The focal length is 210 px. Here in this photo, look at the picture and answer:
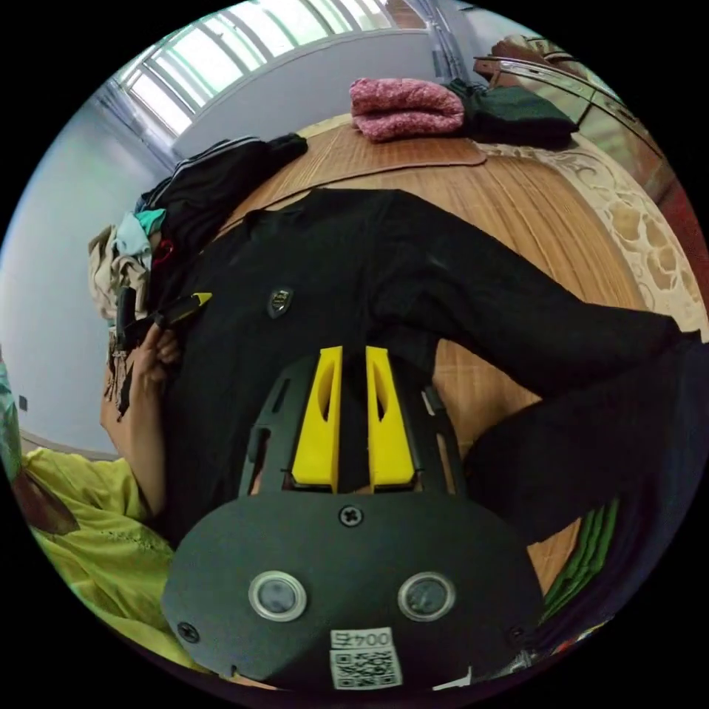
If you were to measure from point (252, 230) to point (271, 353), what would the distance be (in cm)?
35.5

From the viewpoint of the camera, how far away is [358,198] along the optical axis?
0.317 meters

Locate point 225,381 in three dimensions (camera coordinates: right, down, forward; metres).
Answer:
(-0.202, 0.041, 0.287)

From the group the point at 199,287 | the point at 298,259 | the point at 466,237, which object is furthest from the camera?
the point at 199,287

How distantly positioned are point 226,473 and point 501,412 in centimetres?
36.6

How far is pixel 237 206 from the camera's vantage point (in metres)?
0.552

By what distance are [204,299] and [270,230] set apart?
0.691ft

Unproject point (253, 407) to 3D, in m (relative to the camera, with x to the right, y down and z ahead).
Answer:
(-0.137, 0.072, 0.255)

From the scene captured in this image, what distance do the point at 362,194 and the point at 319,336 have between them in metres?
0.286

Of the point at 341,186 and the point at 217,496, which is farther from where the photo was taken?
the point at 341,186

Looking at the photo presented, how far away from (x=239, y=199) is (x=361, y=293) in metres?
0.692

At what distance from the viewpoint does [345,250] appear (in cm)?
28.4

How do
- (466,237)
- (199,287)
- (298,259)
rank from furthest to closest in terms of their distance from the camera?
1. (199,287)
2. (298,259)
3. (466,237)

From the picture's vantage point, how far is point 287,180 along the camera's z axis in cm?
48.5

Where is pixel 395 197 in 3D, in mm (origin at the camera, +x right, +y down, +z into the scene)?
(66, -251, 272)

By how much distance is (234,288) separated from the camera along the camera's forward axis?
0.352 metres

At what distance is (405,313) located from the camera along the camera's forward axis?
22.4 centimetres

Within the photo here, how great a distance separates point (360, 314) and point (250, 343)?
0.170m

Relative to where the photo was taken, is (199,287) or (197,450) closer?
(197,450)

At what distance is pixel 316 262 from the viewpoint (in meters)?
0.295

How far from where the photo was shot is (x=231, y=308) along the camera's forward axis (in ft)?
1.095

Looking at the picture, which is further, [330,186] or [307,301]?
[330,186]

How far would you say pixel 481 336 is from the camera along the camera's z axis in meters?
0.193
